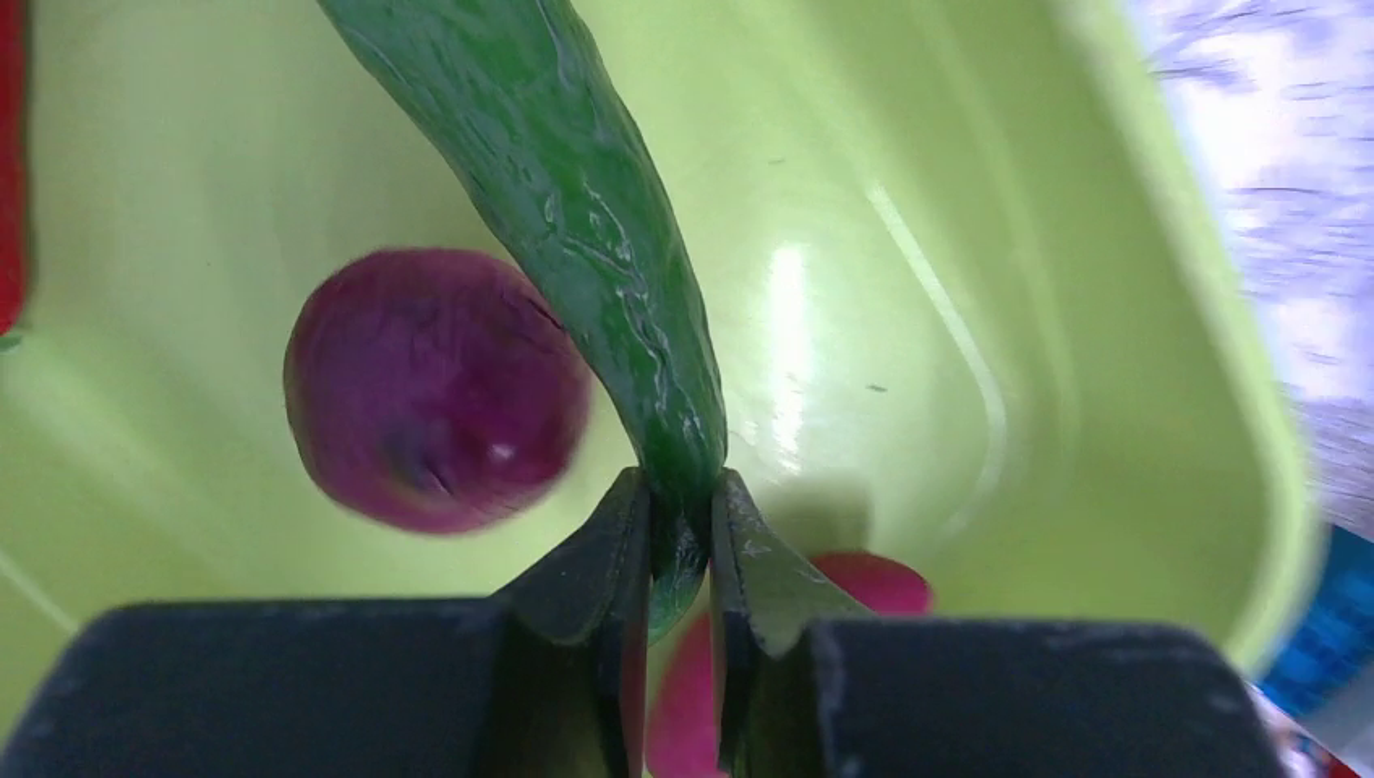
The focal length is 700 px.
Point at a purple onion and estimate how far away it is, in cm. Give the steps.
Location: (428, 389)
Opposite edges: (285, 384), (589, 399)
Span in pixels = sqrt((589 - 285)**2 + (399 - 384)**2) = 304 px
Real span ~ 6.6 cm
Distance = focal length * real span / span in pixels = 700 * 6.6 / 304 = 15.2 cm
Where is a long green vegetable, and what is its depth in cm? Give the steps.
Location: (567, 211)
Opposite edges: (511, 254), (651, 157)
Span in pixels = sqrt((651 - 511)**2 + (254 - 157)**2) = 170 px
Real span ~ 2.6 cm
Distance = focal length * real span / span in pixels = 700 * 2.6 / 170 = 10.7 cm
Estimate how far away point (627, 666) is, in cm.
7.9
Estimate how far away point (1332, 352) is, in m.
0.23
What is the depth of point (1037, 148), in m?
0.15
